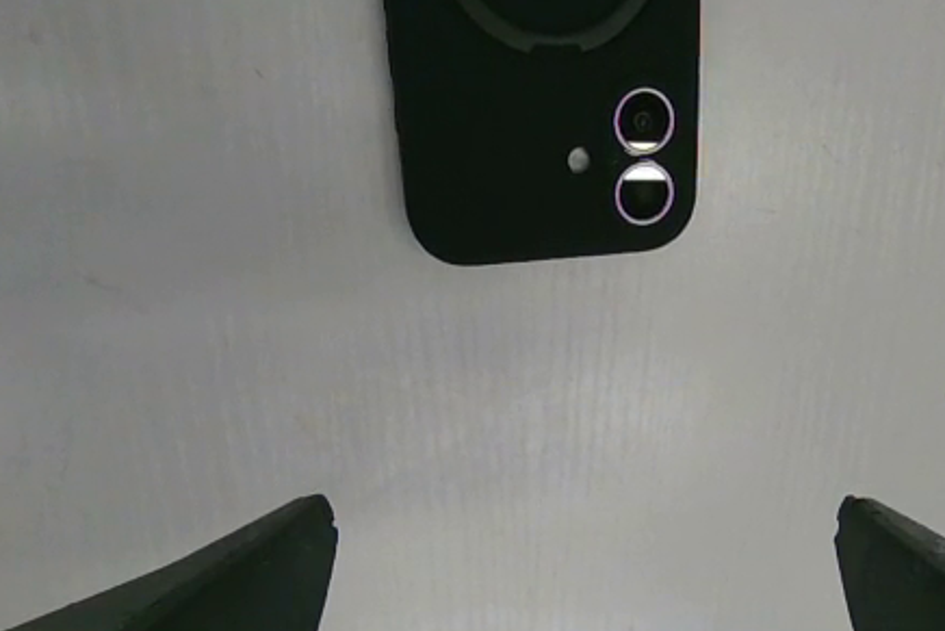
Measured against the claw, the black case at pixel (532,11) lies left.
The approach depth from the fingertips to the black case at pixel (532,11) is about eleven centimetres.
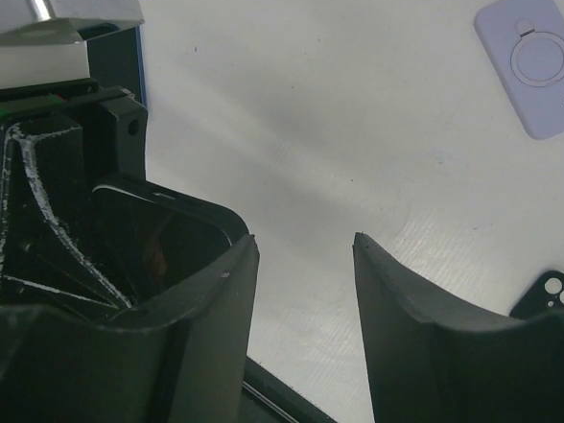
Measured against the claw, the phone at pixel (551,84) lies right.
The approach depth from the fingertips to the phone at pixel (551,84) is about twenty-five centimetres.
